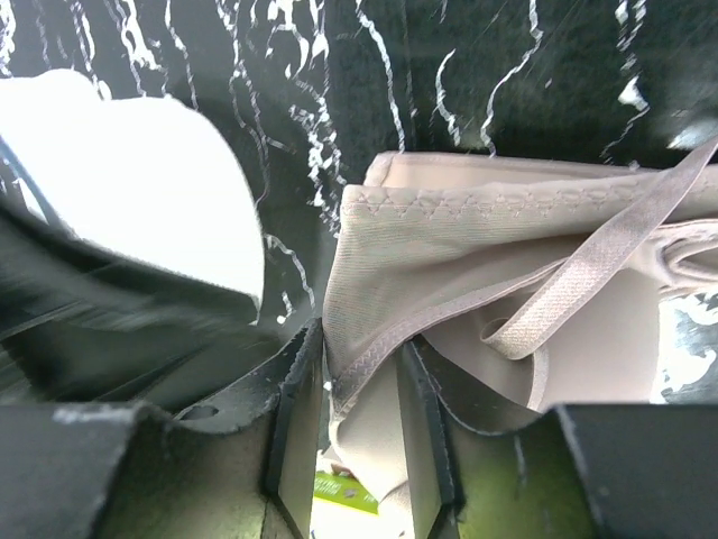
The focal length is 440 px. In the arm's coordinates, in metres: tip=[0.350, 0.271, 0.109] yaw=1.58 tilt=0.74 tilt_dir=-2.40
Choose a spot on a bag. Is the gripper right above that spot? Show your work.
Bag: at (499, 261)
Where the gripper would land: (358, 331)
Gap right in the picture ≈ 0.036 m
Gap up in the picture ≈ 0.021 m
Picture right, in the arm's axes = (cos(yaw), sin(yaw)) = (cos(1.58), sin(1.58)) = (-0.009, 1.000)
Picture up, in the arm's axes = (-sin(yaw), cos(yaw)) = (-1.000, -0.009)
Move = gap right * picture right + gap up * picture up = 0.036 * (-0.009, 1.000) + 0.021 * (-1.000, -0.009) = (-0.021, 0.036) m
Target = tip + move = (0.350, 0.271) + (-0.021, 0.036) = (0.329, 0.307) m
Length of the move = sqrt((-0.021)^2 + 0.036^2) = 0.042 m
Lined up (within 0.02 m)? 0.042 >= 0.02, so no
